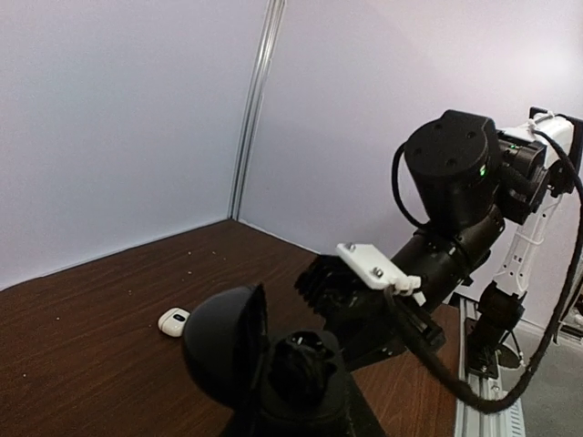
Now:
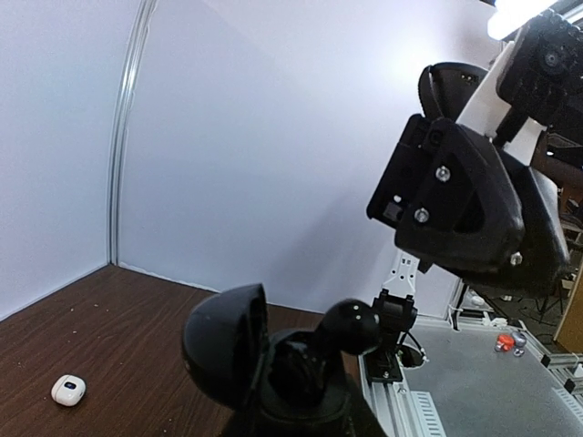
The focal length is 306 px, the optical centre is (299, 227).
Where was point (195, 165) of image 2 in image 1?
[328, 135]
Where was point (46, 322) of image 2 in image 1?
[162, 260]
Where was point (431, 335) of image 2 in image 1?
[530, 342]
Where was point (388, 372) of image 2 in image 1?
[486, 367]
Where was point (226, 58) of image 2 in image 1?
[364, 36]
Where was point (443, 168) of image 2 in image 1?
moved
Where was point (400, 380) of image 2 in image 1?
[495, 377]
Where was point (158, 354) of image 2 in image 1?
[270, 306]
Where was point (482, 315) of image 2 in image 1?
[581, 335]
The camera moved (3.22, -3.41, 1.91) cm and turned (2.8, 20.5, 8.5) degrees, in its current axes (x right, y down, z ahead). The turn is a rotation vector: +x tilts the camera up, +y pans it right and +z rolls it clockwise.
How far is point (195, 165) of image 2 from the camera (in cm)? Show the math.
Same point in image 1: (328, 135)
Lens distortion: too large to triangulate
Depth: about 76.5 cm
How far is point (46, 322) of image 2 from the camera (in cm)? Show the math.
Same point in image 1: (162, 260)
Lens distortion: too large to triangulate
Depth: about 44.5 cm
